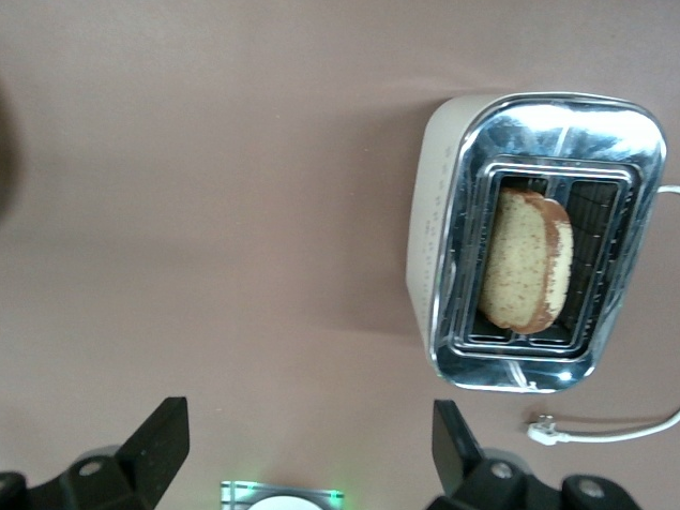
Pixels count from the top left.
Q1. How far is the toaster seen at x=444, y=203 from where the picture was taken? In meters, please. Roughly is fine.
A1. approximately 0.32 m

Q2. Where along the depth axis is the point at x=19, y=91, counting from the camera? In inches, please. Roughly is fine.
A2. approximately 18 in

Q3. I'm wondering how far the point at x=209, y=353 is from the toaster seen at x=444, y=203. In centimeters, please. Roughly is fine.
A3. approximately 40 cm

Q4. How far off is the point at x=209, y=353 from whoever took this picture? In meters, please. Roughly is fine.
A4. approximately 0.57 m

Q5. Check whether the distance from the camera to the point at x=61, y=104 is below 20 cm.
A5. nope

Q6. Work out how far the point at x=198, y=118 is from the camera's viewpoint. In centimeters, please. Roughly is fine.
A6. approximately 46 cm

